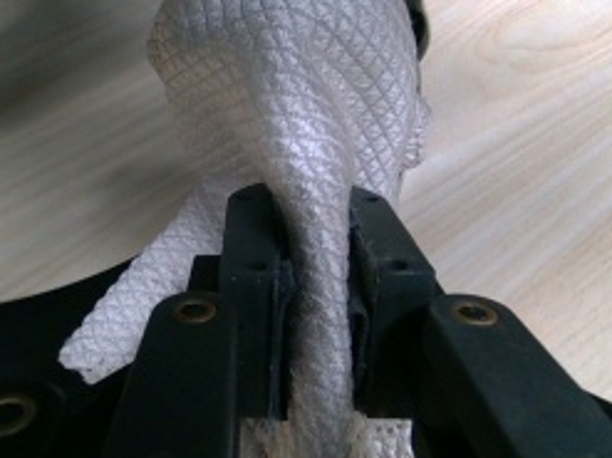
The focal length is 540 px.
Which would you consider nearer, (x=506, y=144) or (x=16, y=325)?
(x=16, y=325)

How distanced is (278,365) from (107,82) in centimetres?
14.9

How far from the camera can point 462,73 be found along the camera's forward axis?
0.199 m

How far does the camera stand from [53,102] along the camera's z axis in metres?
0.182

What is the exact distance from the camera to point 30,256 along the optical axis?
145 millimetres

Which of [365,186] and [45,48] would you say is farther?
[45,48]

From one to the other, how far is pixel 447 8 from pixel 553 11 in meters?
0.043

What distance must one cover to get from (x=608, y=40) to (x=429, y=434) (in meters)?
0.198

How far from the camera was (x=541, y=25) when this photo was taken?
218 millimetres

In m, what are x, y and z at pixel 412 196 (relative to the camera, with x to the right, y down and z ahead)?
(0.031, -0.010, 0.164)

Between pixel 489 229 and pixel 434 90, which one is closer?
pixel 489 229

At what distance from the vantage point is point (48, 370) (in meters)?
0.101

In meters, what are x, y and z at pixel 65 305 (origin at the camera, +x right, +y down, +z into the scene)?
(-0.054, 0.017, 0.116)

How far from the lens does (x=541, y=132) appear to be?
183mm

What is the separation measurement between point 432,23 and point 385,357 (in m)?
0.176

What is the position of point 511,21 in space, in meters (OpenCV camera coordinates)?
(0.082, -0.084, 0.220)

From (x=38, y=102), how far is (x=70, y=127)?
0.020m

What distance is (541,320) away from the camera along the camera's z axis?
5.62 inches

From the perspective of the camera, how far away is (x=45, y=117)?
0.177m

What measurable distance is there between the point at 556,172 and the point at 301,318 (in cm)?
12.5

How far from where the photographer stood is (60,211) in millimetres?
154

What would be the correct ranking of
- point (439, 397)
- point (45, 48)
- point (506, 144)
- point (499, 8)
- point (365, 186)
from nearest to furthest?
point (439, 397), point (365, 186), point (506, 144), point (45, 48), point (499, 8)

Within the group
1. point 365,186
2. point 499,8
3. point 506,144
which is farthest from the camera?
point 499,8
